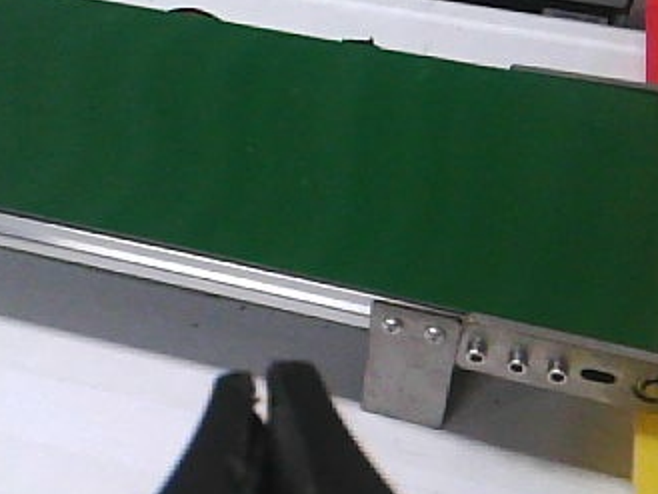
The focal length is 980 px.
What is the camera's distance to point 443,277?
0.371 meters

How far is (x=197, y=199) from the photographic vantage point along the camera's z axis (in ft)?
1.289

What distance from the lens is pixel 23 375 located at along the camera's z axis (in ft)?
1.363

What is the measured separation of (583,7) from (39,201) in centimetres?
37.7

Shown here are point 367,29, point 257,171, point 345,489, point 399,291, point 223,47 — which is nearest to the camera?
point 345,489

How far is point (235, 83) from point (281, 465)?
0.367 metres

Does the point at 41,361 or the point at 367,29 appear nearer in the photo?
the point at 41,361

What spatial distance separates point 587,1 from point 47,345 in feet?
1.272

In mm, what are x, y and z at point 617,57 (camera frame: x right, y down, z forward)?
(168, -112, 586)

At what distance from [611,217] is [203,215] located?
16.0 centimetres

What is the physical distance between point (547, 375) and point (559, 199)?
79 millimetres

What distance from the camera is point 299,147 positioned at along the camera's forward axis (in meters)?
0.417

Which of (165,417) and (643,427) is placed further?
(165,417)

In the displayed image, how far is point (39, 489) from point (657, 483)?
228 millimetres

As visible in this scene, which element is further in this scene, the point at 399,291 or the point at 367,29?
the point at 367,29

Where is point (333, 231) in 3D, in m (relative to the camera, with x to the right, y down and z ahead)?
(0.002, -0.006, 0.385)

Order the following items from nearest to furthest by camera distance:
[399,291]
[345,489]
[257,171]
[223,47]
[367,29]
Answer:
[345,489], [399,291], [257,171], [223,47], [367,29]

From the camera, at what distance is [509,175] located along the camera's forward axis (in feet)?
1.343

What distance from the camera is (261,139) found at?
0.419 m

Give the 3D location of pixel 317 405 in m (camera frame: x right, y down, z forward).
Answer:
(-0.001, 0.016, 0.103)

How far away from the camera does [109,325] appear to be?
1.431 feet

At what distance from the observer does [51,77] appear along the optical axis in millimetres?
441

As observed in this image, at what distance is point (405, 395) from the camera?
0.395 metres
